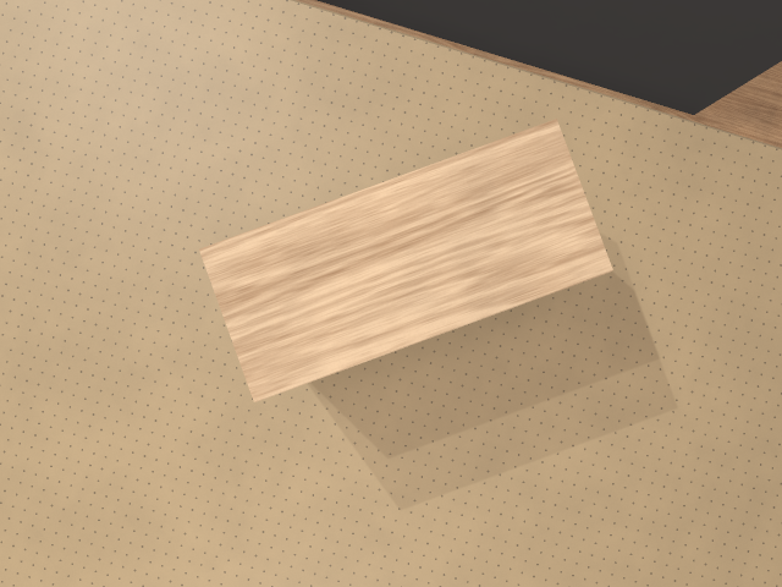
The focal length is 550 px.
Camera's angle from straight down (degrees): 1
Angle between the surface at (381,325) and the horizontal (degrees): 0
